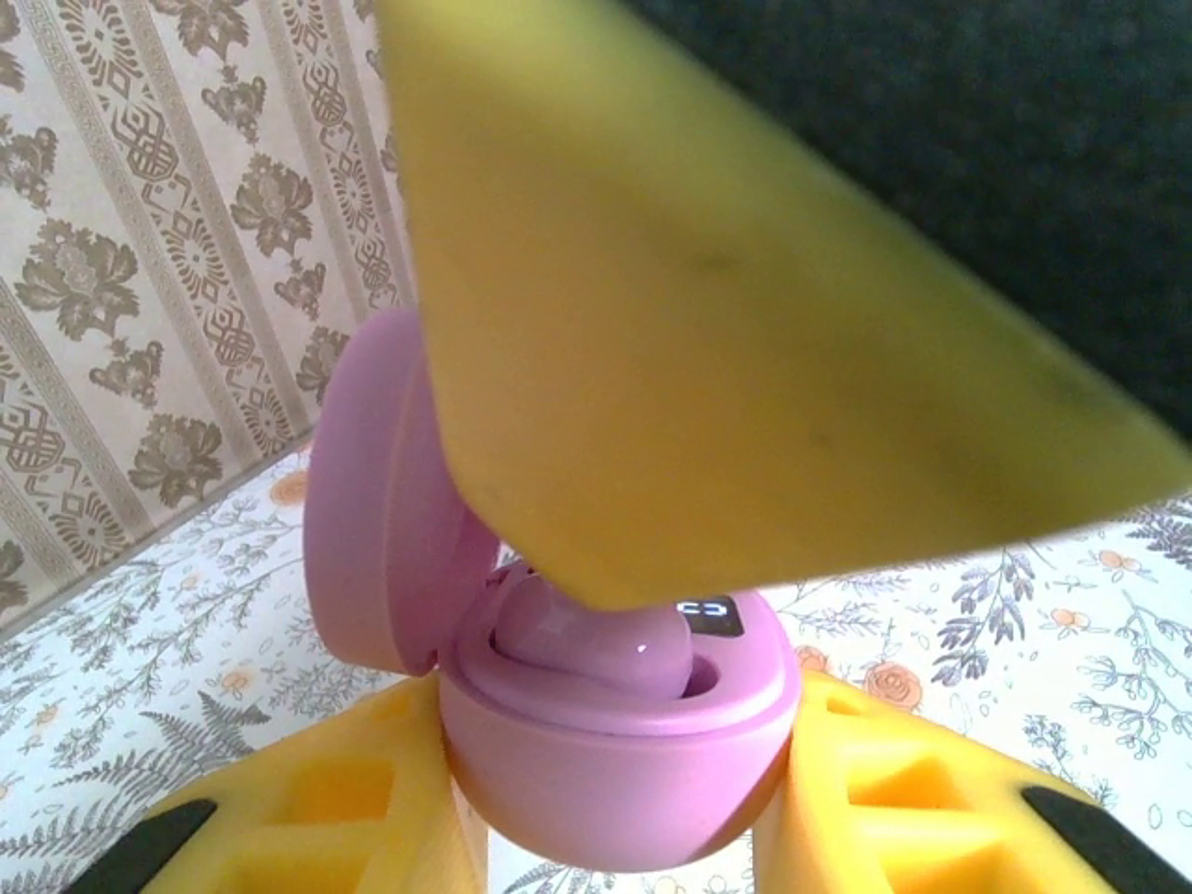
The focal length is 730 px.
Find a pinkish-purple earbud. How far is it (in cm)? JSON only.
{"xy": [636, 652], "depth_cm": 6.7}
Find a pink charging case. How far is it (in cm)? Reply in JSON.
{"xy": [609, 781], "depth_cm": 6.2}
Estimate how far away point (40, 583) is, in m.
0.464
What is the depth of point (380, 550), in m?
0.061
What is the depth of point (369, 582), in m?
0.062
